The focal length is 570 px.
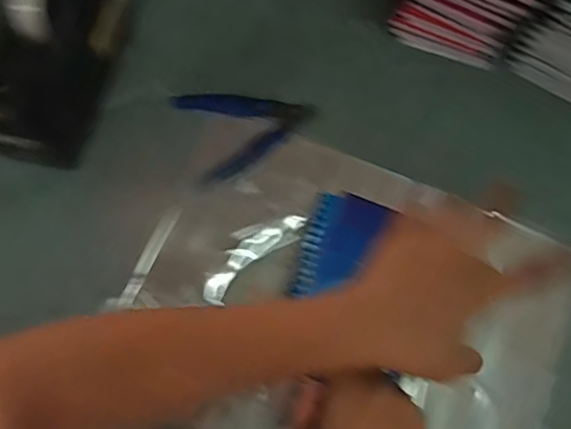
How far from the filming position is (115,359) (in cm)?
30.5

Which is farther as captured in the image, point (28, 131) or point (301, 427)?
point (28, 131)

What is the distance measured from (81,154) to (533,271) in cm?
36.7

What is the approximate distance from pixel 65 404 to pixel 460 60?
42.7cm

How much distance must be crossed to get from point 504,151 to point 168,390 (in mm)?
392

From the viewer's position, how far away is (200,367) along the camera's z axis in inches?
12.67

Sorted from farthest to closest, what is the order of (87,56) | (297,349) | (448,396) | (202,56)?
(202,56) → (87,56) → (448,396) → (297,349)

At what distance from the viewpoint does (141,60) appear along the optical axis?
50.6 cm

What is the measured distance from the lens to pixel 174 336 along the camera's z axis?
0.318 m

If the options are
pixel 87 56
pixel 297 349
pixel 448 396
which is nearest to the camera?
pixel 297 349

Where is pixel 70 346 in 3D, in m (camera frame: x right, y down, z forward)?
(-0.114, 0.070, 0.303)

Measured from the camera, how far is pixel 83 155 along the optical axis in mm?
493

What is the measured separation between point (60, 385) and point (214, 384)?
3.22 inches

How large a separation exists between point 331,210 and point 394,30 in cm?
21.0

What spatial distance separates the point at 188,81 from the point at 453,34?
9.38 inches

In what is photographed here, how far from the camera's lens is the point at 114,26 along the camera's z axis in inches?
19.12

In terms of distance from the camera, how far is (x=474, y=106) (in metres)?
0.536

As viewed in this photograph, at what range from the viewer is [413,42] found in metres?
0.524

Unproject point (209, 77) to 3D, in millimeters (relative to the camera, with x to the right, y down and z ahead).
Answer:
(-69, -126, 525)

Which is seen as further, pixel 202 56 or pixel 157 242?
pixel 202 56

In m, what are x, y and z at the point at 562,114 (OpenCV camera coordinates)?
(0.251, -0.091, 0.519)

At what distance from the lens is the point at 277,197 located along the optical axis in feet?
1.616

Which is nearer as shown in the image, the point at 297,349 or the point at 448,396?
the point at 297,349
